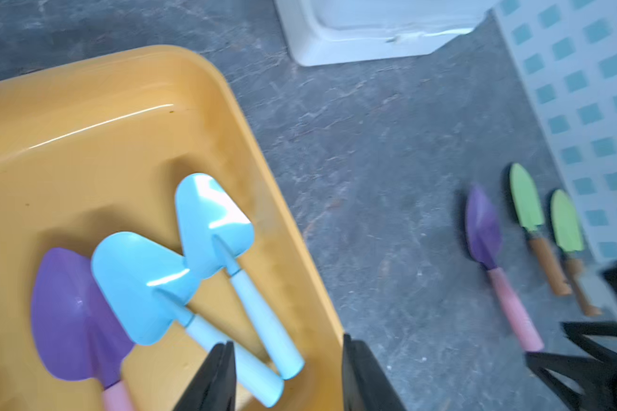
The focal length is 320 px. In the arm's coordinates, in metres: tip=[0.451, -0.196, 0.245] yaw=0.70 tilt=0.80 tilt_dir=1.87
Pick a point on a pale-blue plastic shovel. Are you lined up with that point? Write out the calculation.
Pale-blue plastic shovel: pixel (214, 226)
Spot straight below the gripper: (194, 303)
Offset right in the image ≈ 0.014 m
Offset up in the image ≈ 0.067 m
Image right, in the arm's axes = (cos(yaw), sin(yaw)) = (cos(0.70), sin(0.70)) = (0.765, 0.644)
Image up, in the arm's axes = (-sin(yaw), cos(yaw)) = (-0.644, 0.765)
Move = offset right * image right + offset up * image up = 0.014 * (0.765, 0.644) + 0.067 * (-0.644, 0.765) = (-0.032, 0.060) m
Goal = tip + move = (0.451, -0.196) + (-0.032, 0.060) = (0.419, -0.136) m
Length of the move = sqrt((-0.032)^2 + 0.060^2) = 0.068 m
Lined up (within 0.02 m)? 0.068 >= 0.02, so no
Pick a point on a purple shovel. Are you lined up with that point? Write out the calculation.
Purple shovel: pixel (82, 341)
Spot straight below the gripper: (194, 303)
Offset right in the image ≈ -0.087 m
Offset up in the image ≈ -0.024 m
Image right, in the arm's axes = (cos(yaw), sin(yaw)) = (cos(0.70), sin(0.70)) = (0.765, 0.644)
Image up, in the arm's axes = (-sin(yaw), cos(yaw)) = (-0.644, 0.765)
Move = offset right * image right + offset up * image up = -0.087 * (0.765, 0.644) + (-0.024) * (-0.644, 0.765) = (-0.051, -0.074) m
Goal = tip + move = (0.451, -0.196) + (-0.051, -0.074) = (0.400, -0.270) m
Length of the move = sqrt((-0.051)^2 + (-0.074)^2) = 0.090 m
Lined up (within 0.02 m)? 0.090 >= 0.02, so no
